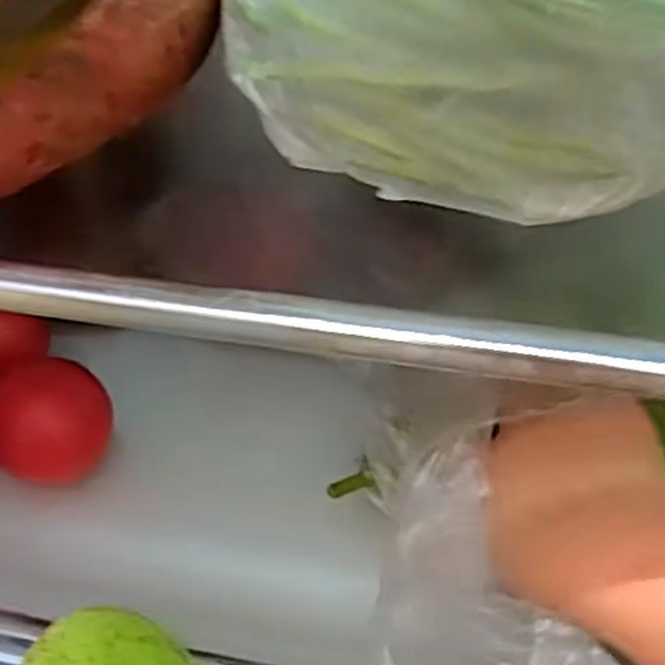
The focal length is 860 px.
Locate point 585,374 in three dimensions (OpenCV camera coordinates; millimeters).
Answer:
(64, 11, 224)

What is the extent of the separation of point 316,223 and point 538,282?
5.20 inches

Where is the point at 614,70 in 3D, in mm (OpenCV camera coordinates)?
(73, -67, 236)

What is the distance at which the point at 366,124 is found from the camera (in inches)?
10.10

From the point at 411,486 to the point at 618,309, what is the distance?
0.617 feet

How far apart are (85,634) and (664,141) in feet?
0.847

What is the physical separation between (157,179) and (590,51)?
0.327 m

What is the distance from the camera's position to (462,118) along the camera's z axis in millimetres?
245

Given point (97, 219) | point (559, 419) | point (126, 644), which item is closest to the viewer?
point (126, 644)

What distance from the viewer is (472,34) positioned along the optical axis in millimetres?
235

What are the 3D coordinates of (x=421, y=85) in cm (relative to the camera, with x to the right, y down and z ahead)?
(2.3, -6.6, 24.3)

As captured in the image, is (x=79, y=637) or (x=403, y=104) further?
(x=79, y=637)

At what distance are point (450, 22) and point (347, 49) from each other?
0.030 meters

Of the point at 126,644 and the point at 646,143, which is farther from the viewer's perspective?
the point at 126,644

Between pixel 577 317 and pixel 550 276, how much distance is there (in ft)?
0.088

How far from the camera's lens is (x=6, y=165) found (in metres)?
0.263

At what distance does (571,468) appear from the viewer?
333 mm

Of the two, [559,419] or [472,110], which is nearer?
[472,110]

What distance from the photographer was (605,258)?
0.465m

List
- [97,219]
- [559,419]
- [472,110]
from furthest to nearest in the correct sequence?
[97,219] > [559,419] > [472,110]

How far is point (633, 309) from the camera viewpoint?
0.469 metres

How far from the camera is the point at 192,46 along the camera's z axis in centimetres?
31.4

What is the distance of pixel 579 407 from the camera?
1.160 ft
